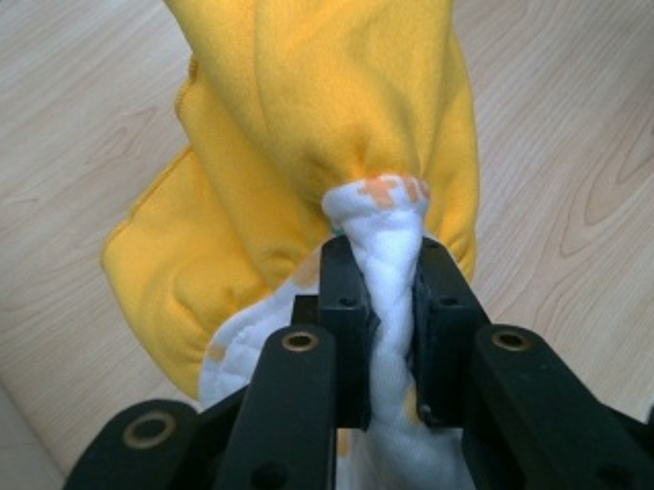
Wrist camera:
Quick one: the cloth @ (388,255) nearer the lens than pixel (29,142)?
Yes
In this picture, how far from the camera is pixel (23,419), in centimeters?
Somewhere near 23.5 centimeters.
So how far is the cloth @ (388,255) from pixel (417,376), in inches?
About 0.9 inches.
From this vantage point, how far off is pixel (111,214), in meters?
The depth is 0.284 meters.
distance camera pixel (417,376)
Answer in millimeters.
Approximately 84 millimeters.
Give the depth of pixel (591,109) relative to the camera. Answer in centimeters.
Around 30.1 centimeters.
